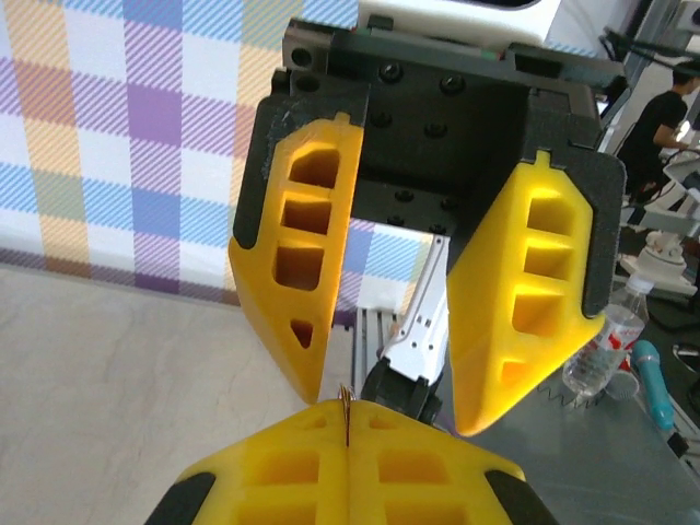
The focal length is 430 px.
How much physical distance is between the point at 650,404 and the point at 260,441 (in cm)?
87.3

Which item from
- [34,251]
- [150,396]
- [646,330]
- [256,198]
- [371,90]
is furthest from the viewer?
[646,330]

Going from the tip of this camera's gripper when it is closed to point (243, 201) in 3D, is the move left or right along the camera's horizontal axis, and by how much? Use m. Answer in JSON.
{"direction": "left", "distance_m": 0.023}

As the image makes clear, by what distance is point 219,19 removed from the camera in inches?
24.63

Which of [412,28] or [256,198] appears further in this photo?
[412,28]

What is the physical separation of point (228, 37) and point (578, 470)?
80.3 centimetres

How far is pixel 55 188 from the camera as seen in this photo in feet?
2.50

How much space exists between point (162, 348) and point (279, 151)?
62.9cm

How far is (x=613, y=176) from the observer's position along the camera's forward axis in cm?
10.2

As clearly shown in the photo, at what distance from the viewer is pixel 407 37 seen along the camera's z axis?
0.12 metres

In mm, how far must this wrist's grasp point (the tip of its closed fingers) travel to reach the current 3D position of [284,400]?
546

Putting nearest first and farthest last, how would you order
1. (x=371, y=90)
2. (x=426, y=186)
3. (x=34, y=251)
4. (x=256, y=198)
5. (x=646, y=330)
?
(x=256, y=198) → (x=371, y=90) → (x=426, y=186) → (x=34, y=251) → (x=646, y=330)

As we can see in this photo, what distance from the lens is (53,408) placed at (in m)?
0.53

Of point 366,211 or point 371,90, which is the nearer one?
point 371,90

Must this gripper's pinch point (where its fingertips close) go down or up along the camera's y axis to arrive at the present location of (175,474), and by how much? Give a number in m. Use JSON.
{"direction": "down", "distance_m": 0.203}

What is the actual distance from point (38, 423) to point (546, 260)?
60.6 centimetres

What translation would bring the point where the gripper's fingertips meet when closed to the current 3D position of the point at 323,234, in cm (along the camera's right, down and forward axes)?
(-0.6, -4.2, 1.2)

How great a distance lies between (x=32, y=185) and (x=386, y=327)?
69.0cm

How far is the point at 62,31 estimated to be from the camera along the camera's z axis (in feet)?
2.10

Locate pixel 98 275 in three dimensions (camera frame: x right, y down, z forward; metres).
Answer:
(-0.483, 0.022, 0.842)

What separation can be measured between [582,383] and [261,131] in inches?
31.21

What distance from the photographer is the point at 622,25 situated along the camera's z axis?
23.79 inches

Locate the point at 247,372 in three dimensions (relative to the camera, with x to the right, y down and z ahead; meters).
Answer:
(-0.144, 0.162, 0.642)

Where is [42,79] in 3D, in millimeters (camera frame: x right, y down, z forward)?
(-479, -293, 675)

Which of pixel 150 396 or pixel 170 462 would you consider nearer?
pixel 170 462

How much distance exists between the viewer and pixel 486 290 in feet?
0.36

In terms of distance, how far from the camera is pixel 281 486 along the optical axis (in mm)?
61
